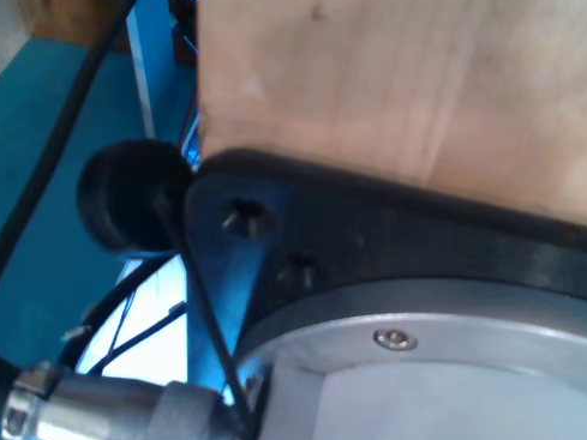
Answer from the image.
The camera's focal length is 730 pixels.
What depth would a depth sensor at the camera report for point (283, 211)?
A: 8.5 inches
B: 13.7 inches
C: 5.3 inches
C: 5.3 inches
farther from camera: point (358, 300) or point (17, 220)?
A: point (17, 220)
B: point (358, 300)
A: point (17, 220)
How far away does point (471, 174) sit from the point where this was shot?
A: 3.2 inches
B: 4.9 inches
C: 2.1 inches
B: 4.9 inches
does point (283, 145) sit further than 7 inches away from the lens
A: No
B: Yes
A: No
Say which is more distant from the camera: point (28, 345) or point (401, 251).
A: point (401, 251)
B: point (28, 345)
B: point (28, 345)
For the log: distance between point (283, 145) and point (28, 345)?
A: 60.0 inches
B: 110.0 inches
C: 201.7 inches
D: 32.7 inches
D: 32.7 inches
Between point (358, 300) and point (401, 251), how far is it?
0.5 inches.
